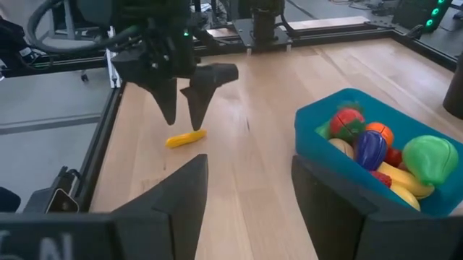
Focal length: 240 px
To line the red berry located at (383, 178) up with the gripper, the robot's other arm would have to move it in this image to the left.
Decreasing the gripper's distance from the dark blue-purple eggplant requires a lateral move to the right.
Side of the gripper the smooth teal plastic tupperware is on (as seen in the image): right
